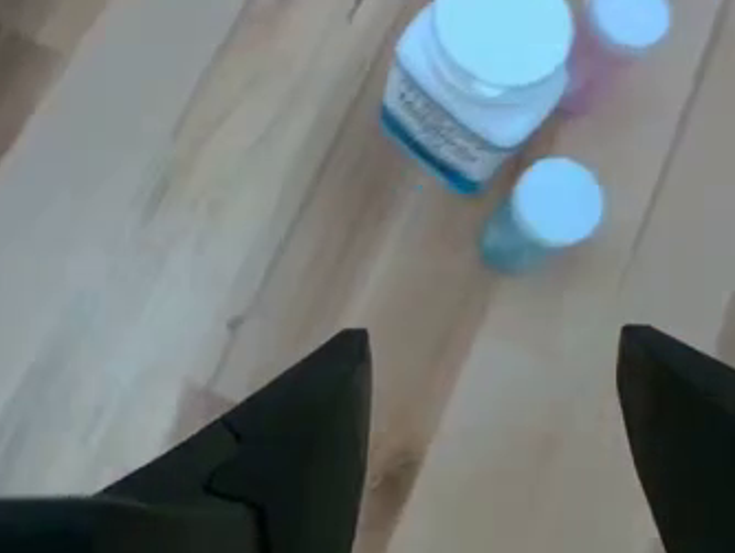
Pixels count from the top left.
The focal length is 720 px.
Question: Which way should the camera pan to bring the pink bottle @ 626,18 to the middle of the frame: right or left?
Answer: Right

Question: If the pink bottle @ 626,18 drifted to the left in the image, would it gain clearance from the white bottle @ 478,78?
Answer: No

